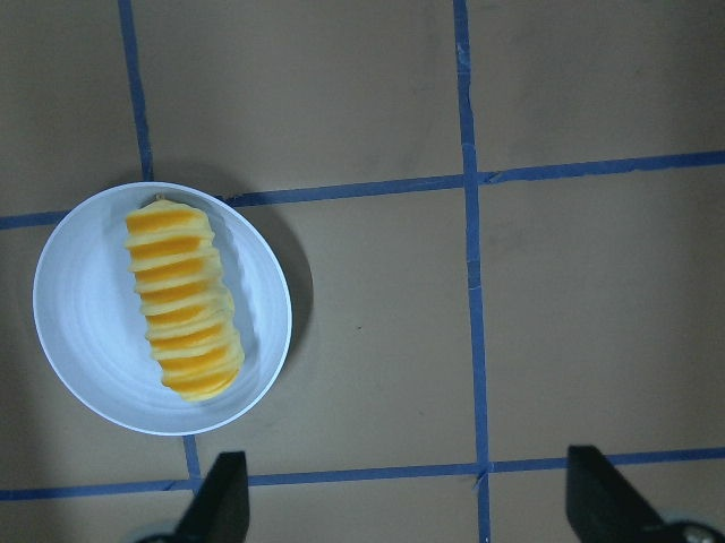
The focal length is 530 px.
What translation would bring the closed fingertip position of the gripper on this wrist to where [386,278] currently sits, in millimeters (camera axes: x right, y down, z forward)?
(6, -52, 256)

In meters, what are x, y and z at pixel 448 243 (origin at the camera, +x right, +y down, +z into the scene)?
(0.064, -0.022, 0.409)

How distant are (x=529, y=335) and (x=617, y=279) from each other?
80mm

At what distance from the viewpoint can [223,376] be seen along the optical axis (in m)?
0.40

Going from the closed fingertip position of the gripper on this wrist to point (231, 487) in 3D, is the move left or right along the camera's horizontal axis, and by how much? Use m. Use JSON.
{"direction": "left", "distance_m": 0.045}

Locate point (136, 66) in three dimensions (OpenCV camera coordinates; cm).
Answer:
(-17.1, -15.4, 39.4)

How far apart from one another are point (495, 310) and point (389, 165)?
14.1cm

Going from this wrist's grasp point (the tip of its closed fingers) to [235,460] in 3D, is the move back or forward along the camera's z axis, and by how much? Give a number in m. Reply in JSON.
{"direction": "back", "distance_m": 0.020}

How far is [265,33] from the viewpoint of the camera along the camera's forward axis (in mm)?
386

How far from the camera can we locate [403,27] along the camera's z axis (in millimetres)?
381

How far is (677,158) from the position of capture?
0.39 metres

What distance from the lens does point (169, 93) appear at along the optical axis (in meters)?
0.40

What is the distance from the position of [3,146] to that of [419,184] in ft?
1.07

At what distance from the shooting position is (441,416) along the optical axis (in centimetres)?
43.6

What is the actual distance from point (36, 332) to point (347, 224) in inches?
10.88

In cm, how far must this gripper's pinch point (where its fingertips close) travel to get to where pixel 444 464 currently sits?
30.7

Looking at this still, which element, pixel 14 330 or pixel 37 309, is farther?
pixel 14 330

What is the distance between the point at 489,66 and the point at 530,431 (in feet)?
0.95

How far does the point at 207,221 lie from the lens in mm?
394

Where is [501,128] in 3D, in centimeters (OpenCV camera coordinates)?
(10.1, -10.6, 39.1)

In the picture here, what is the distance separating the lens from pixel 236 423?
44.6 centimetres

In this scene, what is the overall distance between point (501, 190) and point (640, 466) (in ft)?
0.85

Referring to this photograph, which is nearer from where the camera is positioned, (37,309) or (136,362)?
(37,309)

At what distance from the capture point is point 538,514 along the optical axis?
44.8 cm

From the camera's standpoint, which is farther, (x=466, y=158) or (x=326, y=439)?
(x=326, y=439)
